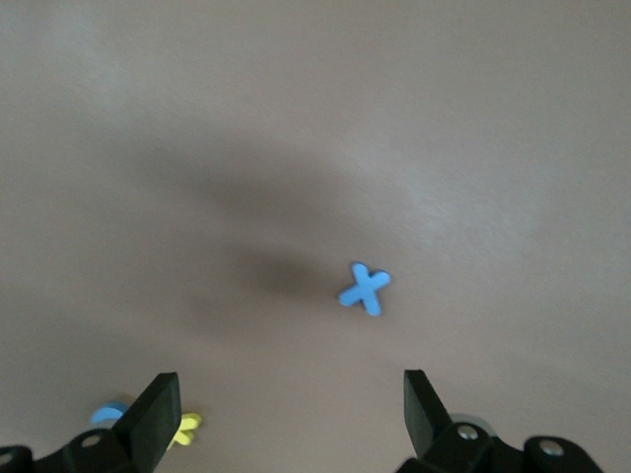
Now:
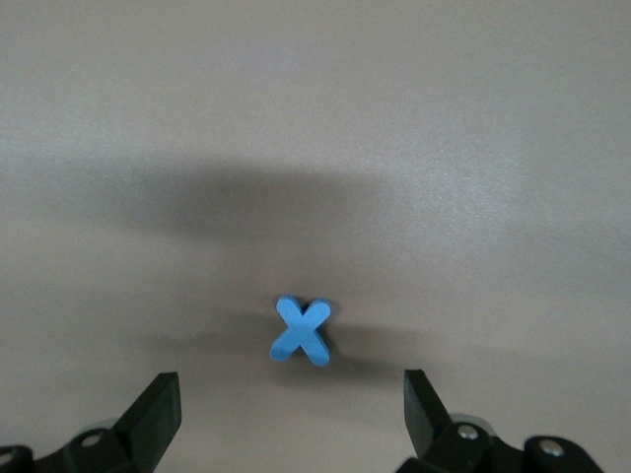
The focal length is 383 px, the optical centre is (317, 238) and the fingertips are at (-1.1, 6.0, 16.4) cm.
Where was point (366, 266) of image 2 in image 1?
[421, 256]
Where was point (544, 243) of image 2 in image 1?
[542, 270]
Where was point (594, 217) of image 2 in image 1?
[580, 261]
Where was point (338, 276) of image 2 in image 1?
[400, 258]
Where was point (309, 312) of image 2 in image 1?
[374, 278]
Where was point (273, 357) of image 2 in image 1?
[340, 301]
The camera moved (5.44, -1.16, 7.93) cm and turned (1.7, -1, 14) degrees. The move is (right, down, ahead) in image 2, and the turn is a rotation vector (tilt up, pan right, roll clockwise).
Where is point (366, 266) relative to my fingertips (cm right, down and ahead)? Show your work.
Match in image 1: (421, 256)
Lens distortion: small
Without the rotation = (421, 256) rotated by (-1.7, 1, -14) degrees = (431, 241)
Disparity in x = 431 − 366 = 65 px
Pixels from centre = 431 − 317 = 114 px
Depth = (focal length × move right − pixels from centre × move ahead) ÷ disparity = (383 × 5.44 − 114 × 7.93) ÷ 65 = (2083.52 − 904.02) ÷ 65 = 1179.5 ÷ 65 = 18.1 cm
Right of the camera = (x − centre x) × depth ÷ focal length = (366 − 317) × 18.1 ÷ 383 = 2.3 cm
Down from the camera = (y − centre y) × depth ÷ focal length = (266 − 238) × 18.1 ÷ 383 = 1.3 cm
Offset = (right, down, depth) − fingertips = (2.3, 1.3, 18.1) − (-1.1, 6.0, 16.4) = (3.4, -4.7, 1.7) cm
Would the fingertips close on that exact spot? no
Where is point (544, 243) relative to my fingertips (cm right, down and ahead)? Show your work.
Match in image 1: (542, 270)
Lens distortion: small
Without the rotation = (542, 270) rotated by (-1.7, 1, -14) degrees = (554, 225)
Disparity in y = 225 − 243 = -18 px
Pixels from centre = 225 − 238 = -13 px
Depth = (focal length × move down − pixels from centre × move ahead) ÷ disparity = (383 × (-1.16) − (-13) × 7.93) ÷ (-18) = (-444.28 − (-103.09)) ÷ (-18) = -341.19 ÷ (-18) = 19.0 cm
Right of the camera = (x − centre x) × depth ÷ focal length = (544 − 317) × 19.0 ÷ 383 = 11.3 cm
Down from the camera = (y − centre y) × depth ÷ focal length = (243 − 238) × 19.0 ÷ 383 = 0.2 cm
Offset = (right, down, depth) − fingertips = (11.3, 0.2, 19.0) − (-1.1, 6.0, 16.4) = (12.4, -5.8, 2.6) cm
Would the fingertips close on that exact spot? no
